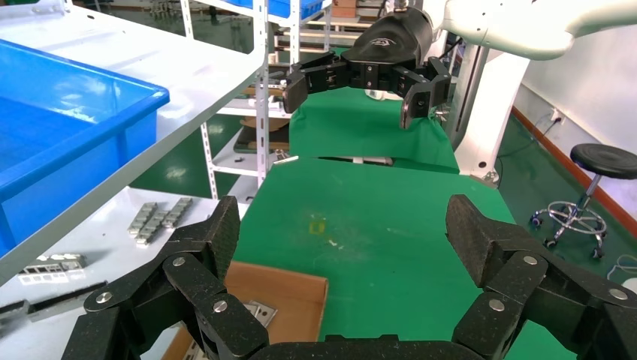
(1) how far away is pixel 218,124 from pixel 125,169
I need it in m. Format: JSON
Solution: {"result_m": 2.62}
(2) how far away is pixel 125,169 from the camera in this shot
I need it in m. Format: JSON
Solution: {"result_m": 0.33}
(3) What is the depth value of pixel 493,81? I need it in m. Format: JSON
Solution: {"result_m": 1.71}
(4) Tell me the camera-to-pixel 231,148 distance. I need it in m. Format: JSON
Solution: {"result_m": 1.92}
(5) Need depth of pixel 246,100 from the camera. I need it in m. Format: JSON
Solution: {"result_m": 1.65}
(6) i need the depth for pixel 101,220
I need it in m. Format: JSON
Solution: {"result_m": 0.86}
